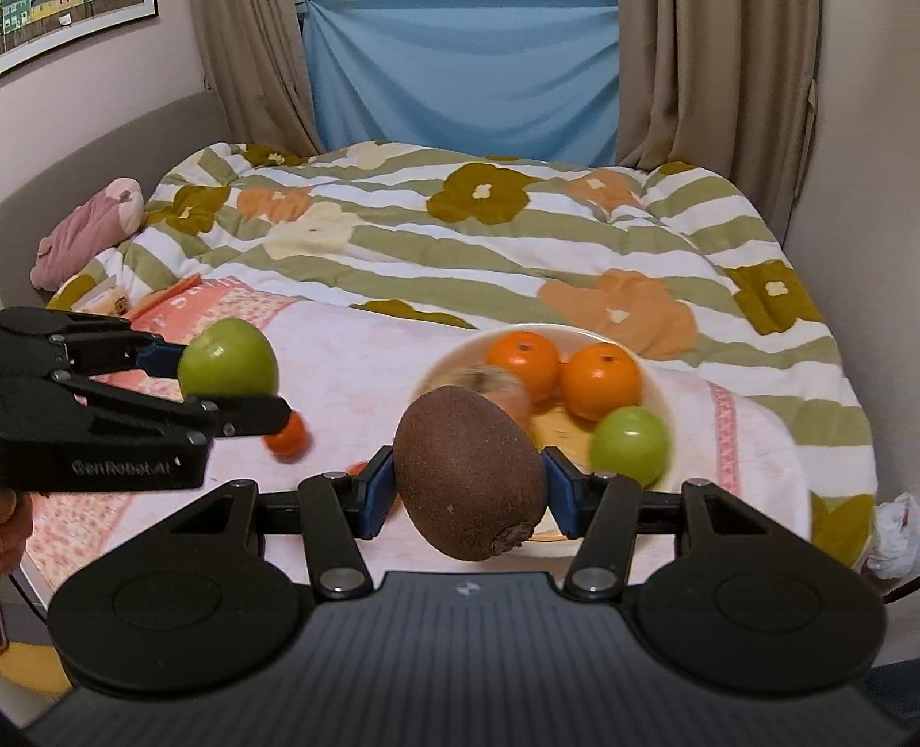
Q: Split the photo with one vertical cut so the brown kiwi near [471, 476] and the pink soft toy land in different parts: is the brown kiwi in the left or right part?
A: right
Q: If the robot must leave behind whichever item appears nearer the bottom of the photo, which of the pink soft toy or the brown kiwi does it take?
A: the pink soft toy
Q: To crop the pink soft toy out of this picture while leaving the brown kiwi in, which edge, right or left, should the crop come from?
A: left
Q: In a camera frame with z pointing forward, is the z-offset from the brown kiwi to the pink soft toy positive or negative?
A: positive
